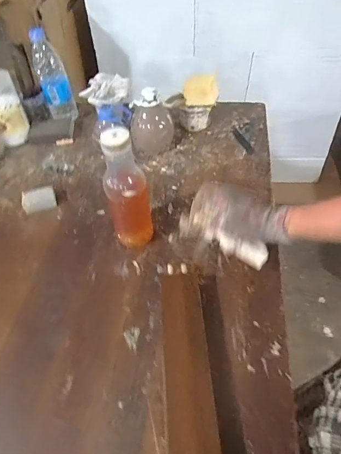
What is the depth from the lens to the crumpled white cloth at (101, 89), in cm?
79.7
